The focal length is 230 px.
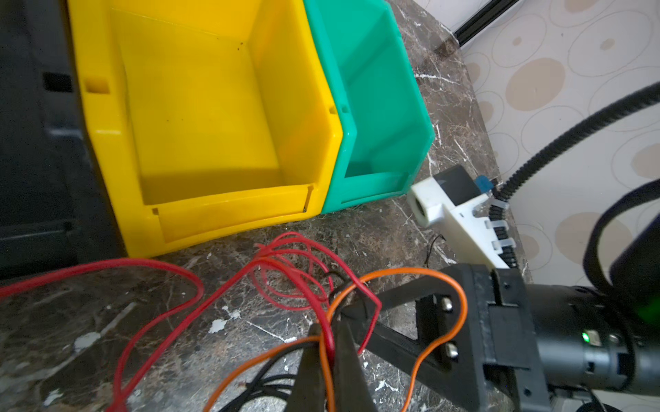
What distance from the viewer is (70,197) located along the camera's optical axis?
0.293ft

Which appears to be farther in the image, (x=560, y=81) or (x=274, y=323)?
(x=560, y=81)

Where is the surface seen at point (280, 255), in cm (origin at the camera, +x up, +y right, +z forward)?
(-3.8, -3.9, 19.0)

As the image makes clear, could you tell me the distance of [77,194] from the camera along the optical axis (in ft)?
0.29

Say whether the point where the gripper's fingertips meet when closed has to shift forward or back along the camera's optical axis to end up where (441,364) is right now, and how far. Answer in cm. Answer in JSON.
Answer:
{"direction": "forward", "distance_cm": 3.3}

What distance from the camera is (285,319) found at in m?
0.18

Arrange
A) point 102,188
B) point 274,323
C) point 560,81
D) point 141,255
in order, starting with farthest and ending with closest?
point 560,81 → point 274,323 → point 141,255 → point 102,188

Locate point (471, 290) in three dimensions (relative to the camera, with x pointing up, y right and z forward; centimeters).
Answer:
(-4.3, 7.9, 12.6)

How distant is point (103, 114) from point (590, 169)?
721mm

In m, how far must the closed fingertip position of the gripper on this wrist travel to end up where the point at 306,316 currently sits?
0.10

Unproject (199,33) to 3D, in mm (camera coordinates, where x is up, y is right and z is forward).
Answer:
(136, -107, 194)

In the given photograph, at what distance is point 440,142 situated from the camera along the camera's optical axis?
40.1 cm

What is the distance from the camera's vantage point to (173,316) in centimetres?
14.3

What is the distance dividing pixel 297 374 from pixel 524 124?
2.332 ft

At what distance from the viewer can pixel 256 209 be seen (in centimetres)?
14.9

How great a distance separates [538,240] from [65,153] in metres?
0.74

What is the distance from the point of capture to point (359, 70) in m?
0.27

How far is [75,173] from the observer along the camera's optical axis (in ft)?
0.28

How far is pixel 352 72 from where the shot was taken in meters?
0.28

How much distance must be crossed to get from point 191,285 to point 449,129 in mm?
463

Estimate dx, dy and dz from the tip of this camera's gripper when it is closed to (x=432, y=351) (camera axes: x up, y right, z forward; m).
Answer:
(-0.028, 0.062, 0.040)

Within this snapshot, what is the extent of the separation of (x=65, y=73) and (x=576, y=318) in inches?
10.35

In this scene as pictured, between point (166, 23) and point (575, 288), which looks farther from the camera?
point (166, 23)

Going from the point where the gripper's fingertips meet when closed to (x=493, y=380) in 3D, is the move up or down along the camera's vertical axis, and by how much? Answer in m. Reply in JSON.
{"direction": "down", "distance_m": 0.035}

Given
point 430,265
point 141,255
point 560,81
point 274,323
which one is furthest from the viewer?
point 560,81

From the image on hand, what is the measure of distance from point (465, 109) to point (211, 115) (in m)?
0.53
